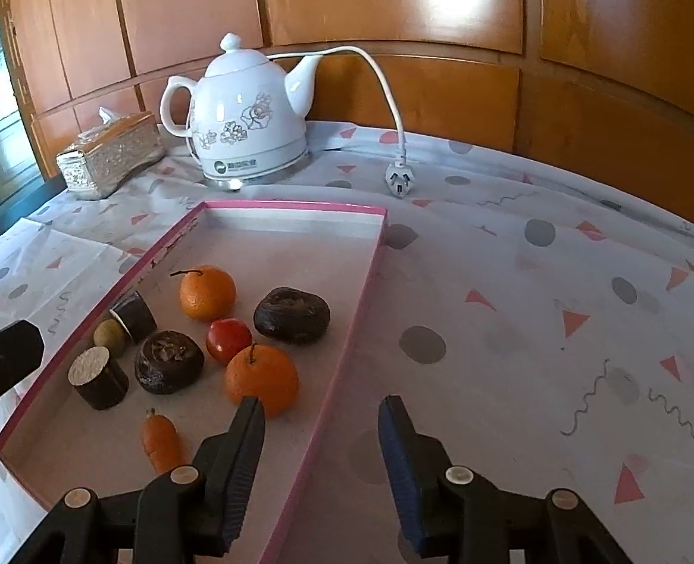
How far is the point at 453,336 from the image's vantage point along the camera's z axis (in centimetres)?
23.4

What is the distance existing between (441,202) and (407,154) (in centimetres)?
13.7

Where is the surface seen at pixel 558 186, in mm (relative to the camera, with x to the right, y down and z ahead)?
(273, -126, 404)

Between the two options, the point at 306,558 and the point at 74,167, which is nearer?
the point at 306,558

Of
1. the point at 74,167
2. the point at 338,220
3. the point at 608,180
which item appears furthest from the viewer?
the point at 74,167

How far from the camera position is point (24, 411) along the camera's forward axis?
15.6 centimetres

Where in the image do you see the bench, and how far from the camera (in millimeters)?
(537, 279), 279 millimeters

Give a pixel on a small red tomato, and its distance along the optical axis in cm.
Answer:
(229, 340), 20.7 cm

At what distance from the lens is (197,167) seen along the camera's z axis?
514mm

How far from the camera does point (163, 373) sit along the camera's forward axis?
0.188 metres

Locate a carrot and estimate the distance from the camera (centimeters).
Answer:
[161, 440], 15.9 centimeters

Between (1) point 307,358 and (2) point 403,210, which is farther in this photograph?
(2) point 403,210

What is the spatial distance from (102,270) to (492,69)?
1.687ft

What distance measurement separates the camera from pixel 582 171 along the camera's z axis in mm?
396

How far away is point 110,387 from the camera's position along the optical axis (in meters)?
0.186

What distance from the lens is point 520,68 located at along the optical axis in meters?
0.365

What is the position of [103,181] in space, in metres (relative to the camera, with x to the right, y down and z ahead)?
(-0.392, -0.172, 0.487)

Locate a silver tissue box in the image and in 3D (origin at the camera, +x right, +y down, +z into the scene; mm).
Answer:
(112, 154), at (-380, -218, 486)

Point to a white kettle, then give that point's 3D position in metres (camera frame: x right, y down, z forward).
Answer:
(249,124), at (-0.110, -0.185, 0.388)

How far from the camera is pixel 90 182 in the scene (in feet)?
1.546

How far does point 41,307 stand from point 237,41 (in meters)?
0.386

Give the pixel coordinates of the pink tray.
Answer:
(347, 333)

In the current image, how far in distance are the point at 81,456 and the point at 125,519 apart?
16.3 cm
